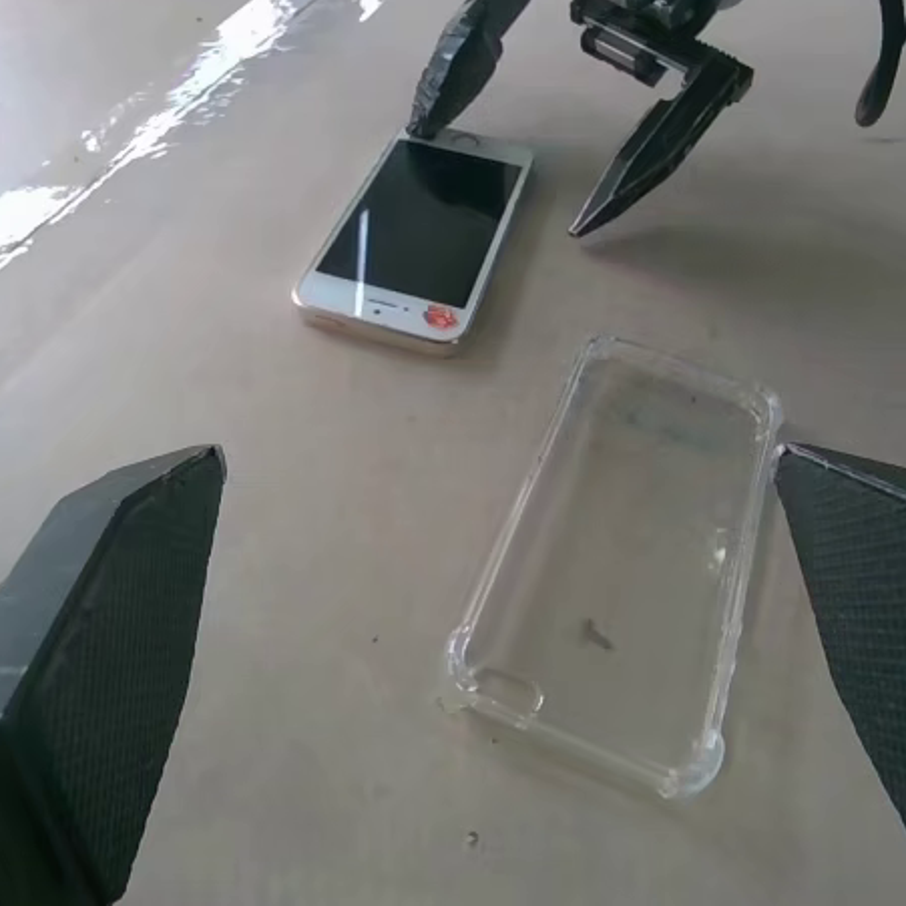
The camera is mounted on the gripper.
> Quick one: is the case seen at (595, 639) under 10 cm wide?
yes
> what depth is the case seen at (595, 639) at
18.1 cm
> At what distance from the camera does the small red sticker appear?
24.5 cm
